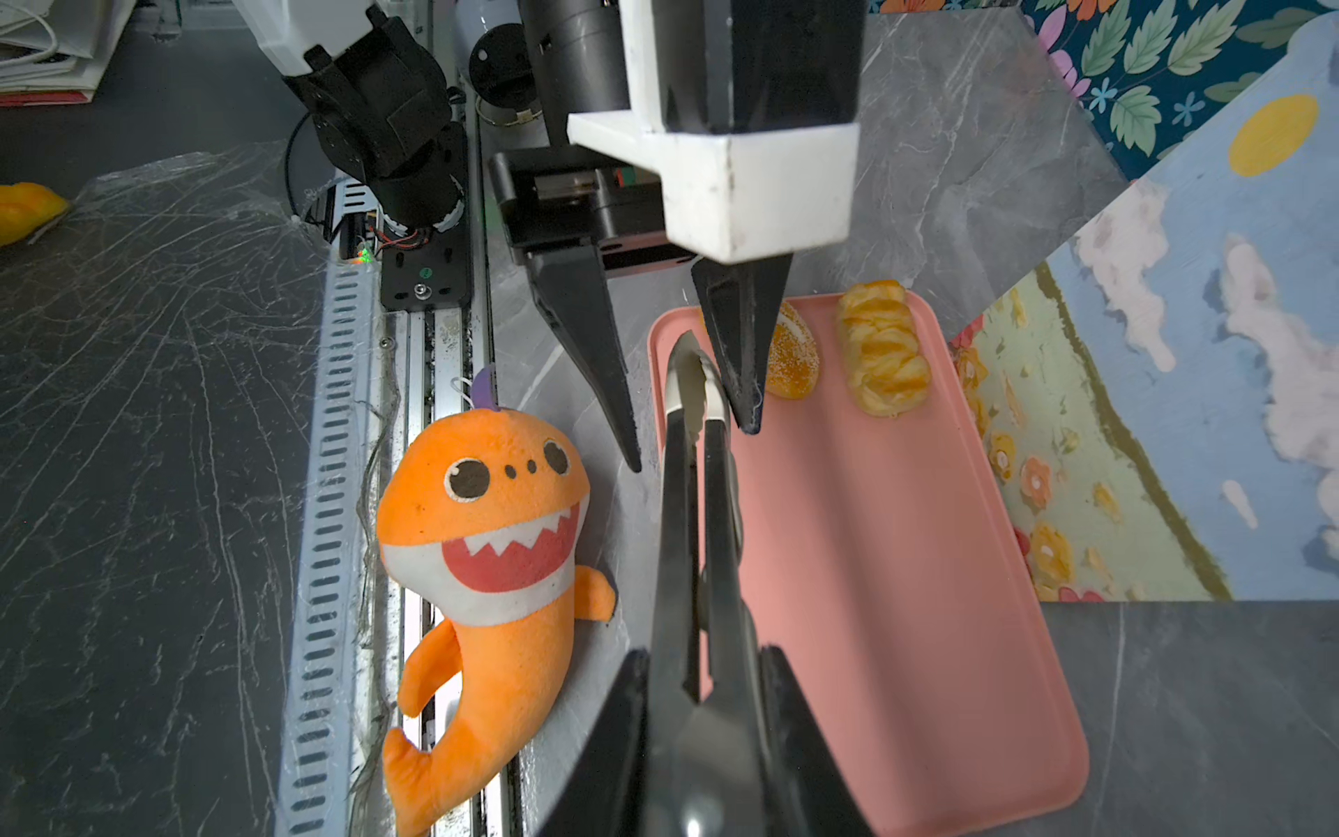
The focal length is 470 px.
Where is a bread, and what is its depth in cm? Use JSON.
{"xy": [886, 364], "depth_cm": 38.0}
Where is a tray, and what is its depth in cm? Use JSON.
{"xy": [890, 594], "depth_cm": 35.7}
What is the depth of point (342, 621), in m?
0.32
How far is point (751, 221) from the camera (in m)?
0.08
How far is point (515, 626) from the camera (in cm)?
27.1
